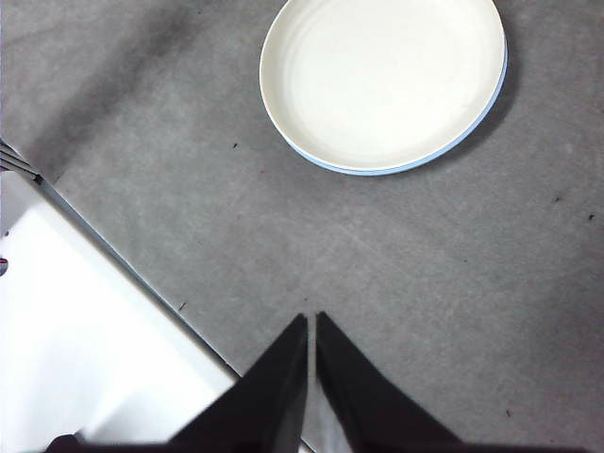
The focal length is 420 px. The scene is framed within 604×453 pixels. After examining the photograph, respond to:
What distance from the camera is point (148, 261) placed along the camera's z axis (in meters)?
0.40

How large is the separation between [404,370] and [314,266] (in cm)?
10.5

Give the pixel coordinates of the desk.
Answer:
(424, 275)

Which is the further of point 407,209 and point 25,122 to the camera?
point 25,122

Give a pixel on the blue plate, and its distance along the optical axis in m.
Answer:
(397, 170), 0.336 m

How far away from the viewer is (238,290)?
0.36 meters

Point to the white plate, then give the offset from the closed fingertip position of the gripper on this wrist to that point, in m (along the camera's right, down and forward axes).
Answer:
(381, 80), offset (0.063, -0.158, 0.254)

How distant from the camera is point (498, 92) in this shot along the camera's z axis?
12.61 inches

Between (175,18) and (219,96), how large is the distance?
0.13 meters

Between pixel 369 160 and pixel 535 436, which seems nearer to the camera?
pixel 535 436

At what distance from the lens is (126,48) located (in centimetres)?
49.3

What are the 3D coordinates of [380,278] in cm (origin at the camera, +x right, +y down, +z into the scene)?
(5.6, 4.2, 33.2)

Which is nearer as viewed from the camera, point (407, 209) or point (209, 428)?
point (209, 428)

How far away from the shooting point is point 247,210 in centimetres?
38.5

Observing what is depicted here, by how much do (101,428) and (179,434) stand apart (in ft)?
1.17

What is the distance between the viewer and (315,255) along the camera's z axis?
1.160ft

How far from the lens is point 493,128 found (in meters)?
0.34

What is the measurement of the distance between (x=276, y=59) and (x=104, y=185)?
0.22 meters

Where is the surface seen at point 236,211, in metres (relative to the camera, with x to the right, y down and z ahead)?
(-0.067, -0.012, 0.388)

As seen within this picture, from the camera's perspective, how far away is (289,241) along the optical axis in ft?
1.20
